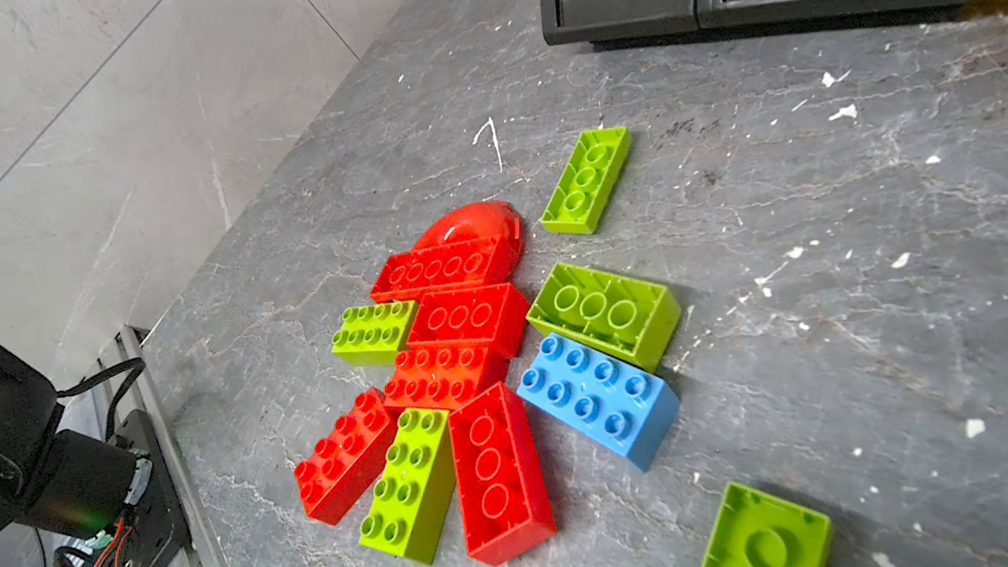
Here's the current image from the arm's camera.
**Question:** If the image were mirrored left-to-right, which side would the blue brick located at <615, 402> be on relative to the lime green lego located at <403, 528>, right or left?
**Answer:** left

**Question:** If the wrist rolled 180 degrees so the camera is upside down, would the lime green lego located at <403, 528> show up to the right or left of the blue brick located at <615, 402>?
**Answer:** right

